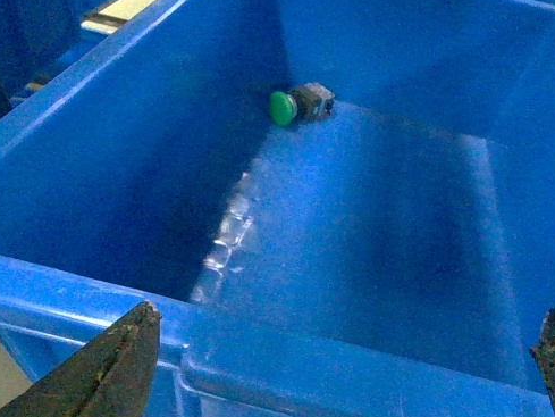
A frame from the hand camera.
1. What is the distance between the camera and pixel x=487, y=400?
Approx. 13 cm.
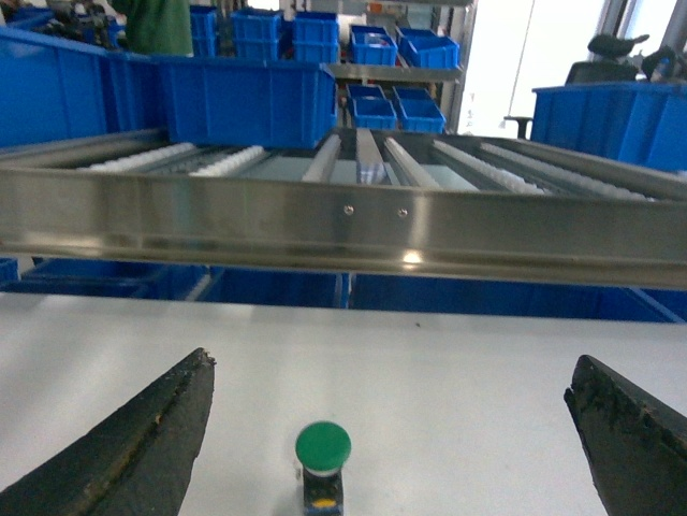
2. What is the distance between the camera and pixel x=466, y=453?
Approx. 37 cm.
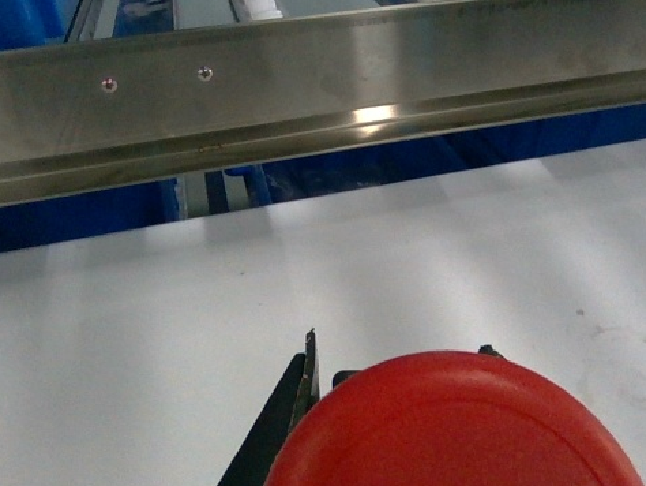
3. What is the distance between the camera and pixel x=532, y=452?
Approx. 6 cm.
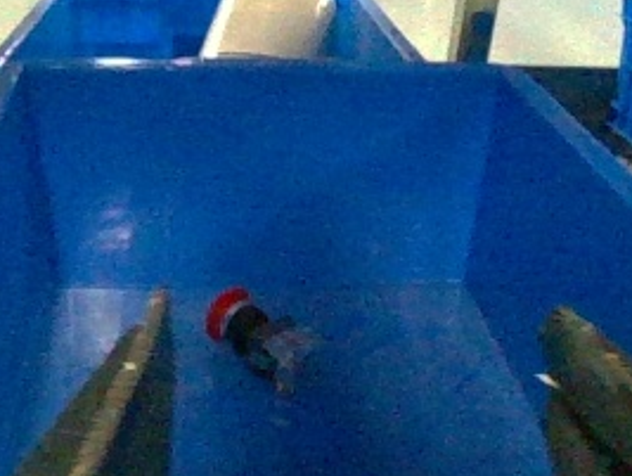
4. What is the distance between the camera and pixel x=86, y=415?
Approx. 8 cm.
